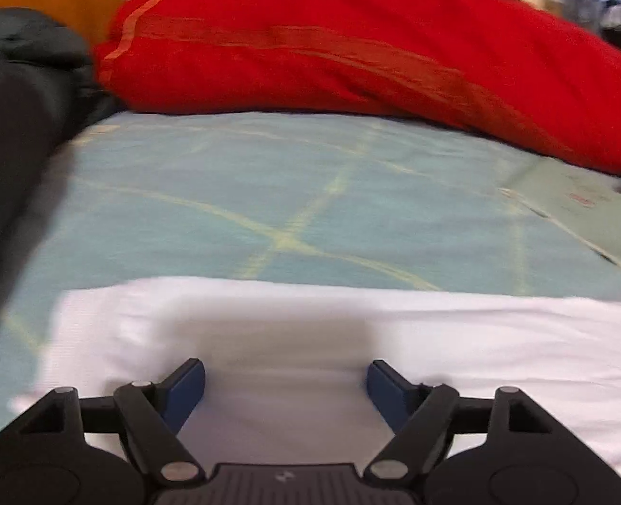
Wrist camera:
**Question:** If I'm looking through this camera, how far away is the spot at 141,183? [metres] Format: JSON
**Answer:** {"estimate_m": 0.294}

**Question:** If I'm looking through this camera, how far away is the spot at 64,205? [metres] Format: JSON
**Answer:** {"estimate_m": 0.270}

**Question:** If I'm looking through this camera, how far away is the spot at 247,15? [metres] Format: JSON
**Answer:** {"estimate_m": 0.425}

